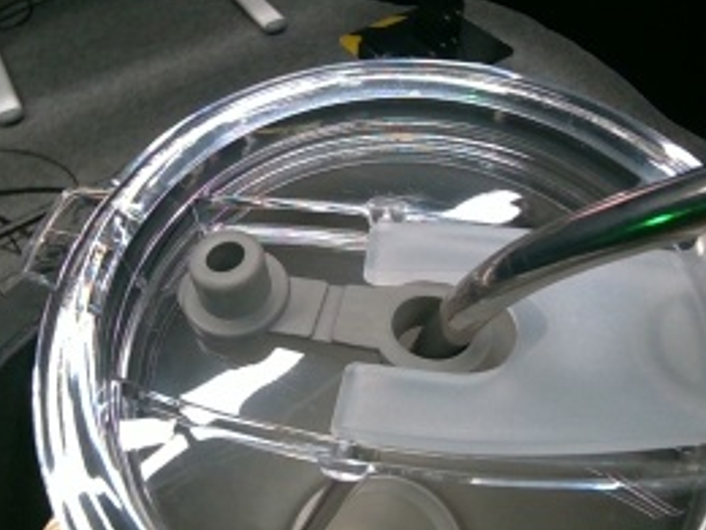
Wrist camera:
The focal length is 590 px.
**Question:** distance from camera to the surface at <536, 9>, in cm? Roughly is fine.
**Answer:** 149

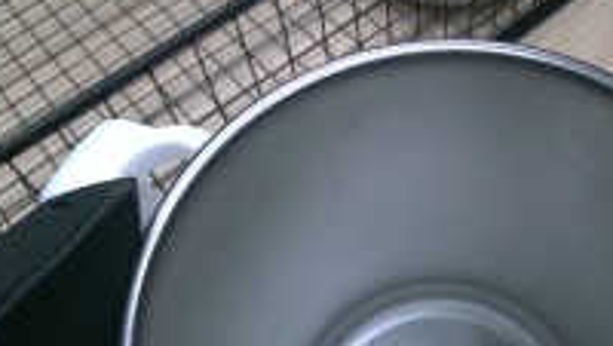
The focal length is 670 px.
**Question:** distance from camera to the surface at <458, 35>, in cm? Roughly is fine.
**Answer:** 29

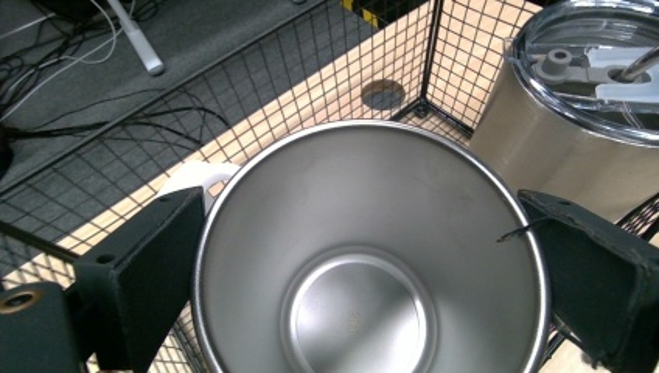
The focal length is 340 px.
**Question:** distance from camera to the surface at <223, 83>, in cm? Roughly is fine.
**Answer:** 140

